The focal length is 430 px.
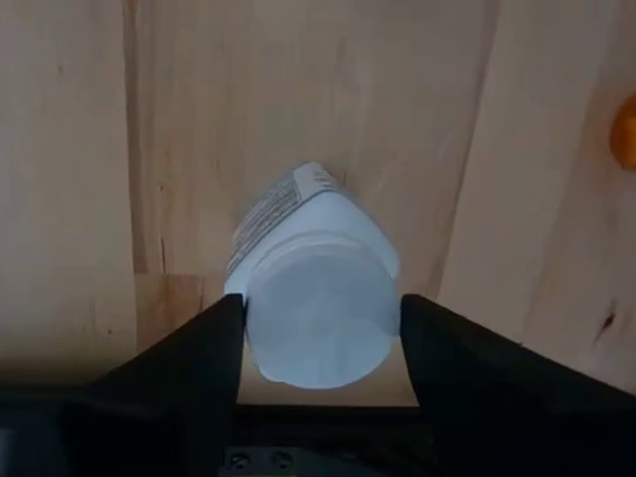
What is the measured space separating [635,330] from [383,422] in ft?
0.452

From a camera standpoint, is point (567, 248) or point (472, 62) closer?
point (472, 62)

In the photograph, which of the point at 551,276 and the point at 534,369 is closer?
the point at 534,369

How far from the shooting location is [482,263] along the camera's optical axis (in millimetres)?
203

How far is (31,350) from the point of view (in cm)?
18.6

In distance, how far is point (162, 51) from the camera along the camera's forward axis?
15.4 centimetres

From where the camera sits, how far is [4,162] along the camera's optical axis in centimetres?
15.9

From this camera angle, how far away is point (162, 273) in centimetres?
18.3

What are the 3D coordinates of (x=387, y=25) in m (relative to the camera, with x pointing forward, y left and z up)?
(0.163, -0.026, 0.080)

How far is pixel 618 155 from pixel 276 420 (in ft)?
0.620

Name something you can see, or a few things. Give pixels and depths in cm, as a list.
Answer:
- white bottle (316, 294): 10.2 cm

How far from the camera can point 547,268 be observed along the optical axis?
209 millimetres

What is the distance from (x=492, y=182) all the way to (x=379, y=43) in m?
0.076

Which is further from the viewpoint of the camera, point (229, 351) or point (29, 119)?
point (29, 119)

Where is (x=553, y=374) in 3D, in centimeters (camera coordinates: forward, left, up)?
(6.8, -3.6, -2.1)

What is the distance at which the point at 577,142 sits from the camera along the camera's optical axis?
18.9 cm

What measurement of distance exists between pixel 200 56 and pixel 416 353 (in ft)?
0.424

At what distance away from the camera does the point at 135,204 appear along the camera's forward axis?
17.1 centimetres
